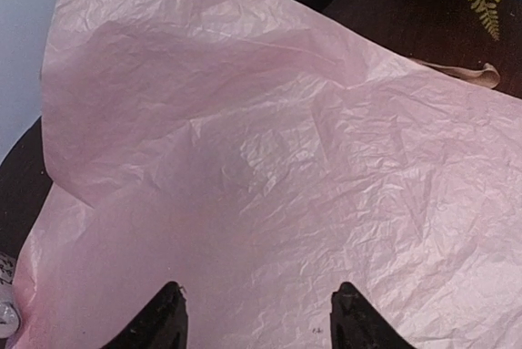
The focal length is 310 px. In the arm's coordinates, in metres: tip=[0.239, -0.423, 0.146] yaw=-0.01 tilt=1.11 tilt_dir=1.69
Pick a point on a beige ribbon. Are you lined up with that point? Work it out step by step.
Beige ribbon: pixel (486, 77)
Where the gripper would land if lowered vertically: (302, 321)
Gap right in the picture ≈ 0.222 m
Gap up in the picture ≈ 0.195 m
Picture right, in the arm's axes = (cos(yaw), sin(yaw)) = (cos(-0.01), sin(-0.01)) = (1.000, -0.010)
Picture up, in the arm's axes = (-sin(yaw), cos(yaw)) = (0.010, 1.000)
Move = gap right × picture right + gap up × picture up = 0.222 × (1.000, -0.010) + 0.195 × (0.010, 1.000) = (0.224, 0.193) m
New position = tip + move = (0.239, -0.423) + (0.224, 0.193) = (0.463, -0.230) m
Distance to move = √(0.224² + 0.193²) = 0.296 m
Lined up (within 0.02 m)? 0.296 ≥ 0.02, so no
